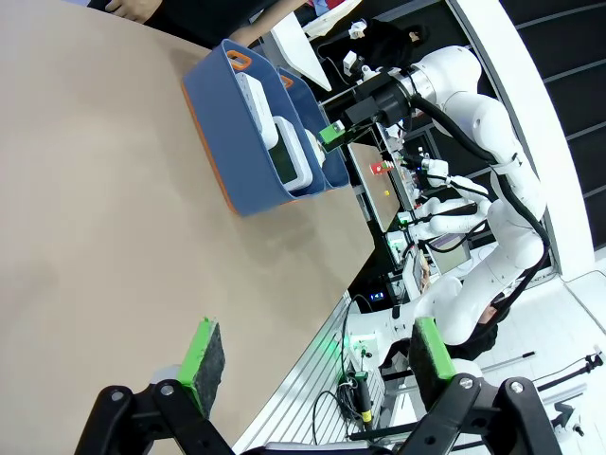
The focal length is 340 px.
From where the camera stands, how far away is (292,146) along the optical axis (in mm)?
589

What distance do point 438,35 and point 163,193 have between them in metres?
4.146

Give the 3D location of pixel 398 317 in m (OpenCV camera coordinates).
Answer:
(0.298, 0.263, 1.023)

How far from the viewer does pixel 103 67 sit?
34.7cm

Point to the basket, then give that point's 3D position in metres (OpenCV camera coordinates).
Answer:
(232, 124), at (-0.101, -0.155, 0.470)

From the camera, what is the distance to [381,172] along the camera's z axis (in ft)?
7.863

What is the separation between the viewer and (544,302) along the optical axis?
2.949 m

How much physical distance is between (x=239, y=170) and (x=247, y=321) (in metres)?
0.214

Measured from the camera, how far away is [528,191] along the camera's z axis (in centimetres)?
49.7

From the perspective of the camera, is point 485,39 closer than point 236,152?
No

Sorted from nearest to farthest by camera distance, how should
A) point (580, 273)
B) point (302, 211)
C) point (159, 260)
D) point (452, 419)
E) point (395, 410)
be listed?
point (452, 419)
point (159, 260)
point (302, 211)
point (395, 410)
point (580, 273)

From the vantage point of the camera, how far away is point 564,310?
2.640m

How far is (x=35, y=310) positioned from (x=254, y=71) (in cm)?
57.0

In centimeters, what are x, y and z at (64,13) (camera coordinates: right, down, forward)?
(-30.5, -28.0, 29.6)

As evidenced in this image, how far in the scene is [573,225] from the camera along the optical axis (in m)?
3.029

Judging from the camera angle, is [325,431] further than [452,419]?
Yes

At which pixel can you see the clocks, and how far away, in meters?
[289, 156], 0.598 meters

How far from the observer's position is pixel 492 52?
3.090 m

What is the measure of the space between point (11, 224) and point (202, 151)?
315 millimetres
